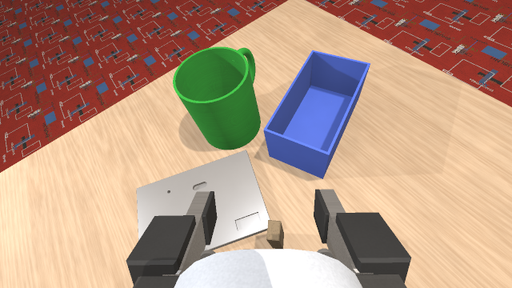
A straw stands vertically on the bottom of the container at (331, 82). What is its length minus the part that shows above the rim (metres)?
0.06

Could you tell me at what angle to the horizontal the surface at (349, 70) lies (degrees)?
90

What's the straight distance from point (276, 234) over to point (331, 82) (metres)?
0.24

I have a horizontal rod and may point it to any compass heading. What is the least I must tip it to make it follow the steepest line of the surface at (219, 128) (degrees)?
90

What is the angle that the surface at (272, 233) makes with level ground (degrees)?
1

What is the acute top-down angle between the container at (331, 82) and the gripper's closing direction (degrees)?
60

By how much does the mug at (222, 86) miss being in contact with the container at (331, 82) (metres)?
0.03

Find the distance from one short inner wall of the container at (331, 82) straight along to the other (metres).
0.13

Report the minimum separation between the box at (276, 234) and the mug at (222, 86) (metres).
0.12

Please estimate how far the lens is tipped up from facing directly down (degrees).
31

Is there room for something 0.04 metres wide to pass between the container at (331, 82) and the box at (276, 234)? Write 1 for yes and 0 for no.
1

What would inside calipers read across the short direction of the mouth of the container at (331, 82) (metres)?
0.07

